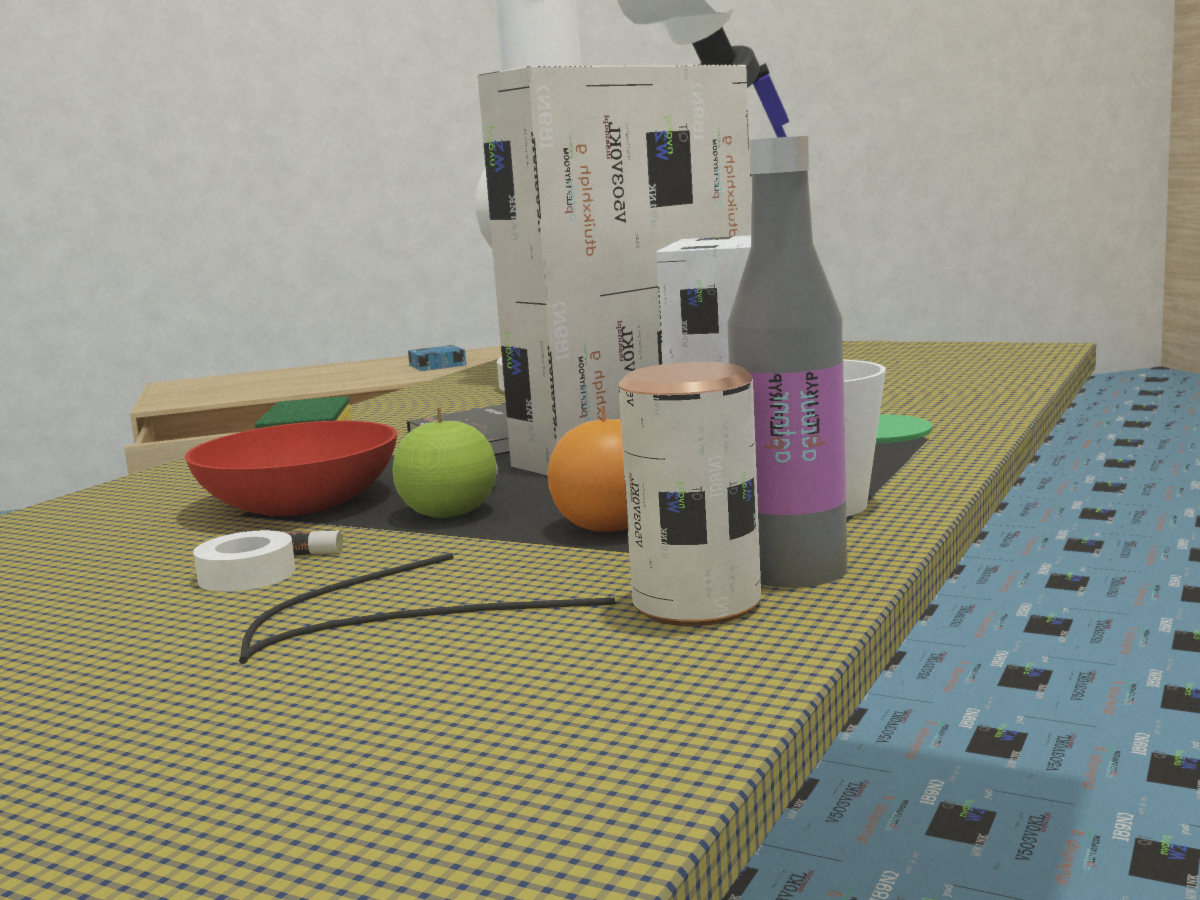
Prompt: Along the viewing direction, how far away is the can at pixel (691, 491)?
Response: 58.4 centimeters.

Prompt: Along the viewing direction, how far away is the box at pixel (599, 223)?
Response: 89.4 centimeters.

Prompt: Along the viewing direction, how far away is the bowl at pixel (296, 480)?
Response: 81.0 centimeters.

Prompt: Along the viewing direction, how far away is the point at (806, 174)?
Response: 62.1 centimeters.

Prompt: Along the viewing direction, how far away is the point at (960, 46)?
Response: 403.9 centimeters.

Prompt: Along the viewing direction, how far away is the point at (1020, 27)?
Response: 408.1 centimeters.

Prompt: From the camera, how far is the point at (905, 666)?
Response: 208.5 centimeters.

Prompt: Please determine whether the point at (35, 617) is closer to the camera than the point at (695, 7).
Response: Yes.

